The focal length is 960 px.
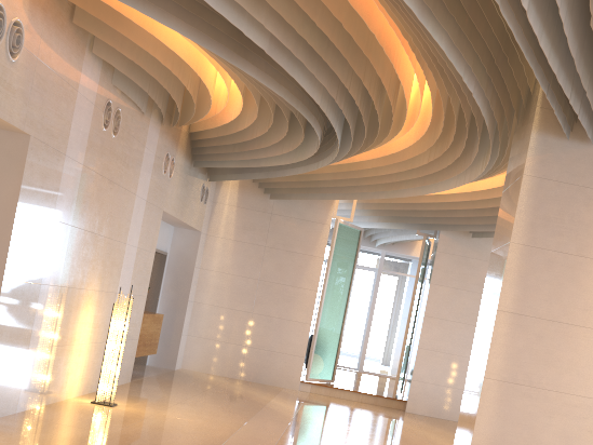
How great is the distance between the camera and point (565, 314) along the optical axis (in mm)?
8448

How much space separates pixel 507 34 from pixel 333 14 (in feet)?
4.48

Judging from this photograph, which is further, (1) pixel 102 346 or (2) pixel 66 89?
(1) pixel 102 346

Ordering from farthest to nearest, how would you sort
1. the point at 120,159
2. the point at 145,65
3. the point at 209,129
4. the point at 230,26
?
the point at 209,129 → the point at 120,159 → the point at 145,65 → the point at 230,26

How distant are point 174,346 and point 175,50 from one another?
8.60 m

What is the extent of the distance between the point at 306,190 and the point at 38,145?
8552mm

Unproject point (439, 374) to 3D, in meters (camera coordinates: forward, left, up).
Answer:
(17.88, -2.69, -2.87)

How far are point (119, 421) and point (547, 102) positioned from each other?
551 centimetres

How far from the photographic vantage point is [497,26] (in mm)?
7262

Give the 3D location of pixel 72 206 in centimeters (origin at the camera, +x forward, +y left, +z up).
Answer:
(1043, 231, 14)

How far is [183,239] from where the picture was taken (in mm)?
18129

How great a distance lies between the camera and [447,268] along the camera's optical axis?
18.1 m

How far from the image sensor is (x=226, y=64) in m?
10.1

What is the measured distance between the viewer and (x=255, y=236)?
18654 mm

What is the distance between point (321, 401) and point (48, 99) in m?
9.24

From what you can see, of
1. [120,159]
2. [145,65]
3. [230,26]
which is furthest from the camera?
[120,159]

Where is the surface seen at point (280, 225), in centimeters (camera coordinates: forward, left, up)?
(1864, 30, -6)

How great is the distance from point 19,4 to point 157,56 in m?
2.39

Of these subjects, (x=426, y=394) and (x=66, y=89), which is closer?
(x=66, y=89)

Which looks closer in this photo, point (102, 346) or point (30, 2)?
point (30, 2)

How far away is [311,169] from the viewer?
45.4 ft

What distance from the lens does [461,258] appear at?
18077 millimetres

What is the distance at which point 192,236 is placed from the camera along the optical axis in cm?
1813
